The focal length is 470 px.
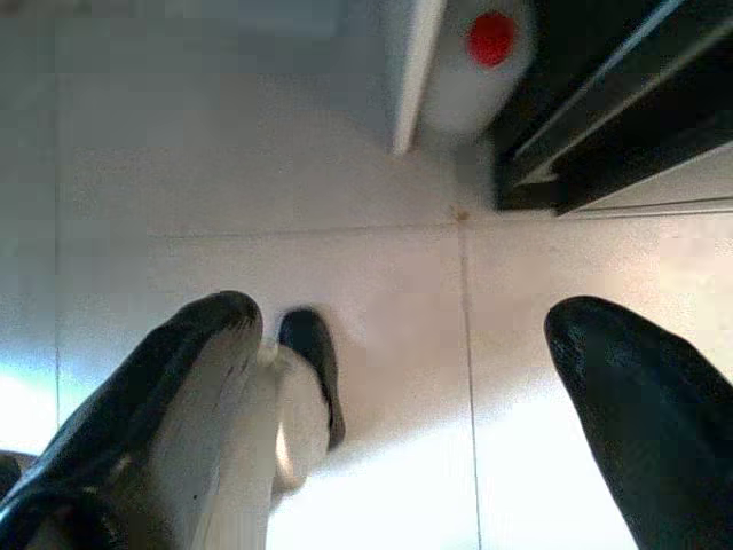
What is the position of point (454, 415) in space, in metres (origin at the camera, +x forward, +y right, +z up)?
(0.659, 0.127, -0.209)

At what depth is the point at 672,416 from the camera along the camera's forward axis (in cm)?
6.5

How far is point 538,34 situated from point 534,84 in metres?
0.059

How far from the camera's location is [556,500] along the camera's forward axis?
659 millimetres

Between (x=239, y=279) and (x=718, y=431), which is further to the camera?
(x=239, y=279)

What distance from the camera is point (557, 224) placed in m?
0.662

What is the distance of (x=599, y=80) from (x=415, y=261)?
1.135 ft

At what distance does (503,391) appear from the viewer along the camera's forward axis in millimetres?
658

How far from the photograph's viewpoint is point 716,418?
6.1 cm

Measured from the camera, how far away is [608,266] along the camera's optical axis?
663mm

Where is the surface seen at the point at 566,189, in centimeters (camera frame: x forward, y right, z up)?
(61.3, 26.8, 10.6)

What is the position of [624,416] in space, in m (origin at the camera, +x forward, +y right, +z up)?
(0.076, 0.043, -0.024)

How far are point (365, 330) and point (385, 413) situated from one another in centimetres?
12.2

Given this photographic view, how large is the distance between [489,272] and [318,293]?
0.812 ft

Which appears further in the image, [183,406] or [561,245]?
[561,245]

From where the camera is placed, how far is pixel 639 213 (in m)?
0.663

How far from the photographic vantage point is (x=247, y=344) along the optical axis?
9.6 centimetres

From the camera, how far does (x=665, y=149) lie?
0.397 meters

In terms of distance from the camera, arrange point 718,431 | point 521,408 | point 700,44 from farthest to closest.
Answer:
point 521,408 > point 700,44 > point 718,431

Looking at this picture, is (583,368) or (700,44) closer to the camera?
(583,368)

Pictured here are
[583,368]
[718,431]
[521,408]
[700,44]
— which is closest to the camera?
[718,431]

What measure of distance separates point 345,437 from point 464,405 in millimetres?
177

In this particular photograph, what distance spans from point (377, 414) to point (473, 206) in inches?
12.94
